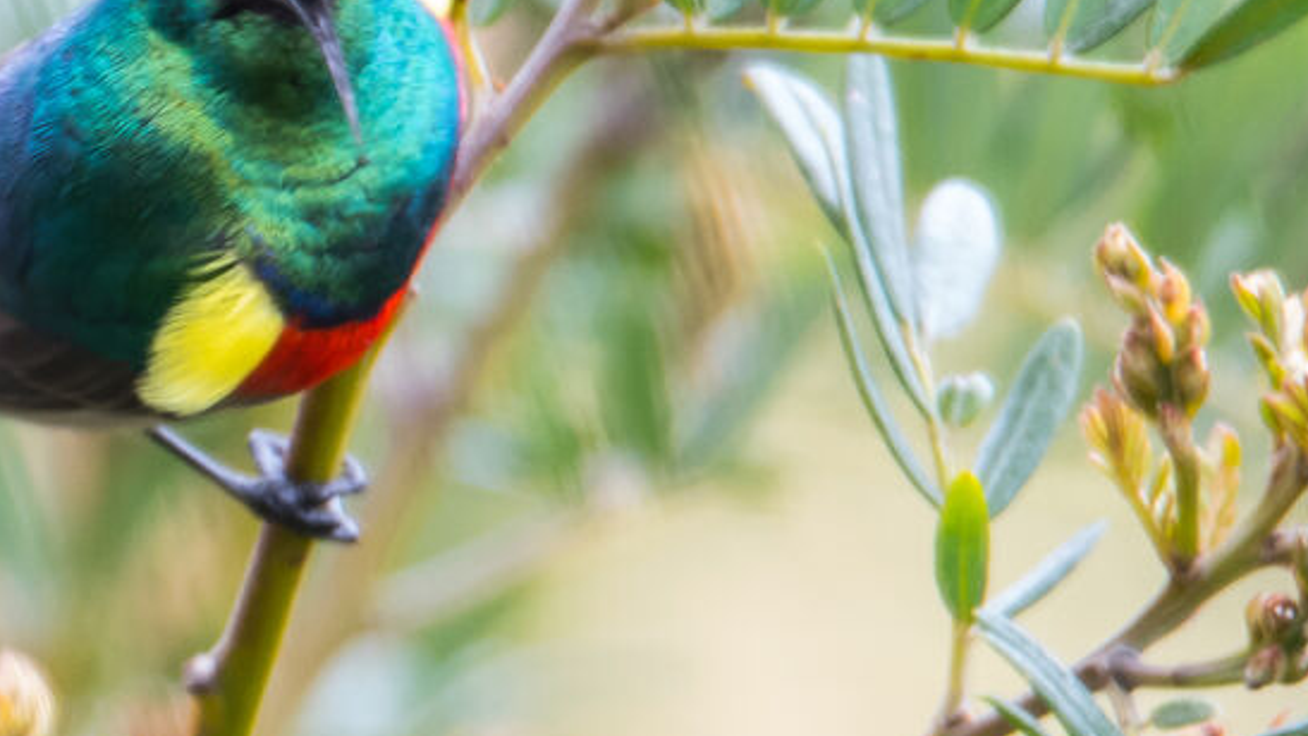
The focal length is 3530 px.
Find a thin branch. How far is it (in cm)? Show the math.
Location: (881, 44)
Opposite edges: (589, 39), (1180, 75)
Size in pixels = sqrt((1180 - 589)**2 + (75 - 39)**2) = 592 px
Physical size ~ 4.8 cm
Depth = focal length * physical size / size in pixels = 3530 * 4.8 / 592 = 28.6 cm
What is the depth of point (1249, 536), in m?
0.267
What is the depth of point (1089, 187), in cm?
41.3
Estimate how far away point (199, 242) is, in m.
0.368
